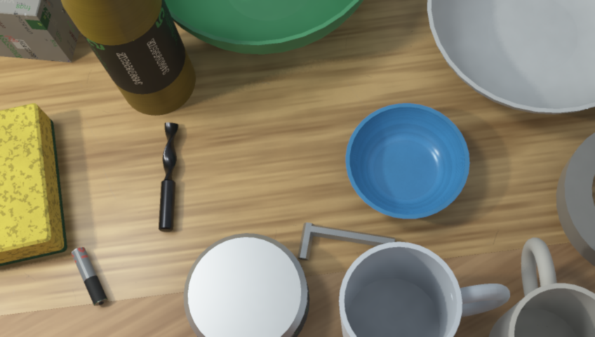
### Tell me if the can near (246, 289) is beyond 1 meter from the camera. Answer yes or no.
no

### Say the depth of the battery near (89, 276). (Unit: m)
about 0.556 meters

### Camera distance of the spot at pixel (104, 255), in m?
about 0.571 meters

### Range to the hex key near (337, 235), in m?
about 0.556 meters

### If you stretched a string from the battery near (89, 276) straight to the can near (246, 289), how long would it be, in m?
about 0.122 meters

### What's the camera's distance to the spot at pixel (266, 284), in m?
about 0.520 meters

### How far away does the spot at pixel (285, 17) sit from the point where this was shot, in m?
about 0.623 meters

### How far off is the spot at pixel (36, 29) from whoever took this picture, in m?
about 0.578 meters

